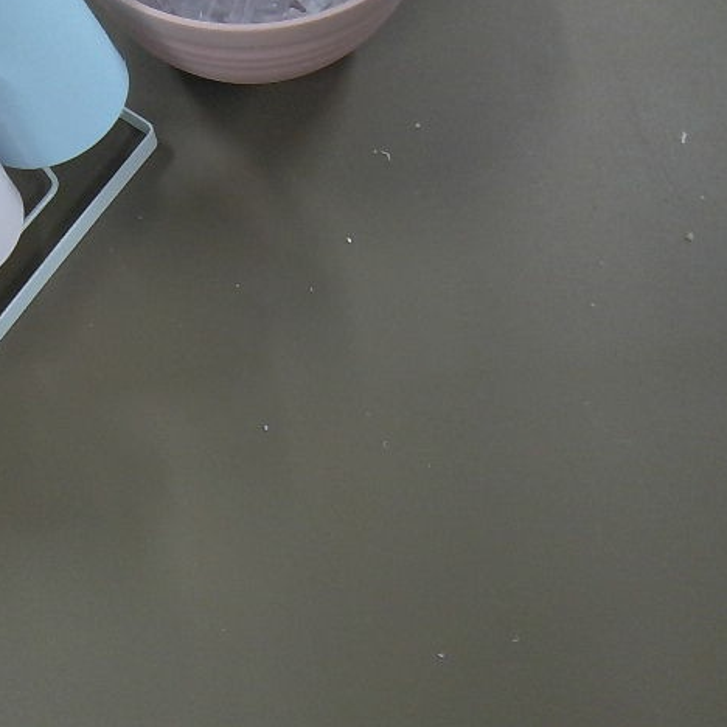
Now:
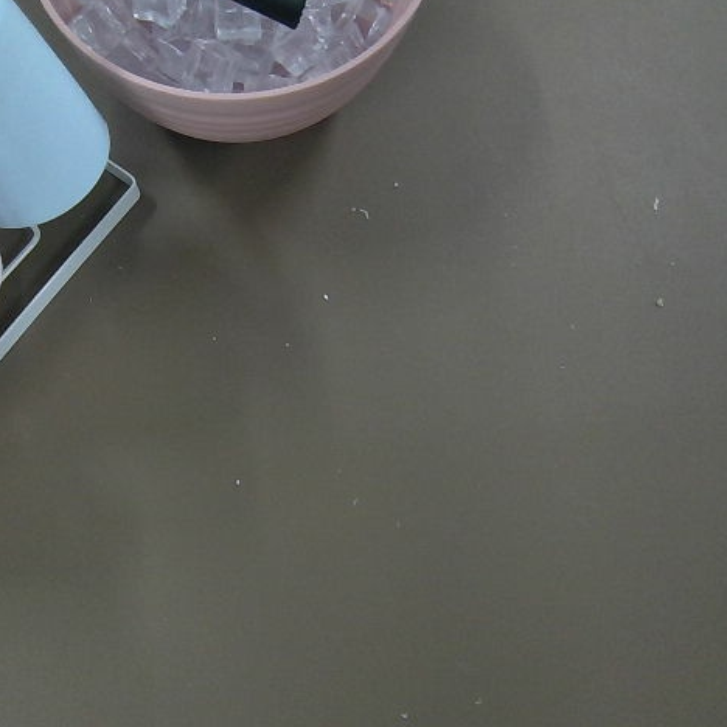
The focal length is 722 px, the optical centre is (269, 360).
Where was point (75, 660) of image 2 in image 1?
[107, 607]
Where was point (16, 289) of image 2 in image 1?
[36, 239]
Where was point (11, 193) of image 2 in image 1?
[32, 129]
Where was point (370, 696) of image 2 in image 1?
[405, 636]
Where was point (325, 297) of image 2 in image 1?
[349, 241]
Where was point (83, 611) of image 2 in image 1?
[113, 558]
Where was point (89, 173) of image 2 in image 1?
[110, 109]
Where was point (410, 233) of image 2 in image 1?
[433, 174]
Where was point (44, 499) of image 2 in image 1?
[71, 449]
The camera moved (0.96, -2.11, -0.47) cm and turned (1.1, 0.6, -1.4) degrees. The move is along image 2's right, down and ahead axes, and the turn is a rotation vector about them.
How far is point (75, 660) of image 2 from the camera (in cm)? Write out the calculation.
Same point in image 1: (107, 607)
Lens distortion: small
With the camera's turn undone = (107, 607) rotated by (-1.1, -0.6, 1.4) degrees = (92, 619)
Disparity in y = 619 - 660 = -41 px
Pixels from centre = 619 - 360 = 259 px
Depth = (focal length * move down - pixels from centre * move ahead) / disparity = (722 * (-2.11) - 259 * (-0.47)) / (-41) = (-1523.42 - (-121.73)) / (-41) = -1401.69 / (-41) = 34.2 cm
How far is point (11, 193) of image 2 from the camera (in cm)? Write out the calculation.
Same point in image 1: (32, 129)
Lens distortion: small
With the camera's turn undone = (32, 129) rotated by (-1.1, -0.6, 1.4) degrees = (31, 138)
Disparity in y = 138 - 193 = -55 px
Pixels from centre = 138 - 360 = -222 px
Depth = (focal length * move down - pixels from centre * move ahead) / disparity = (722 * (-2.11) - (-222) * (-0.47)) / (-55) = (-1523.42 - 104.34) / (-55) = -1627.76 / (-55) = 29.6 cm
